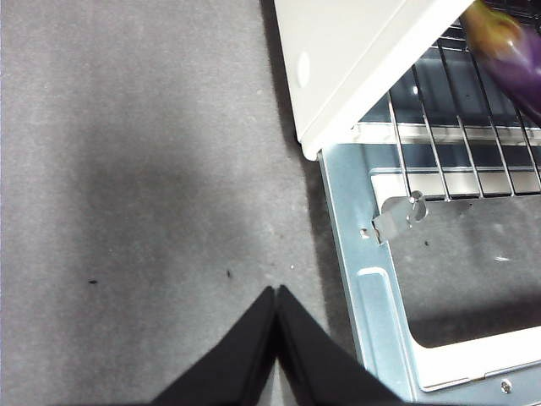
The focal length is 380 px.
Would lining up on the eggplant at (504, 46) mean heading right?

yes

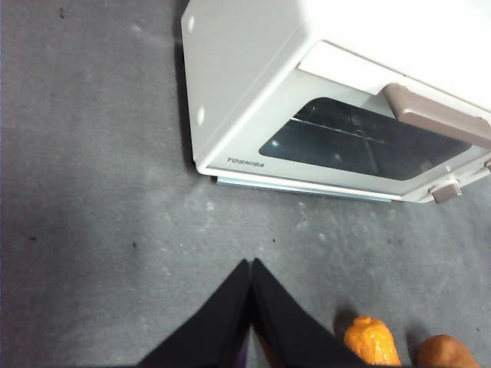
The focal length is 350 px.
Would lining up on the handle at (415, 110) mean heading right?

yes

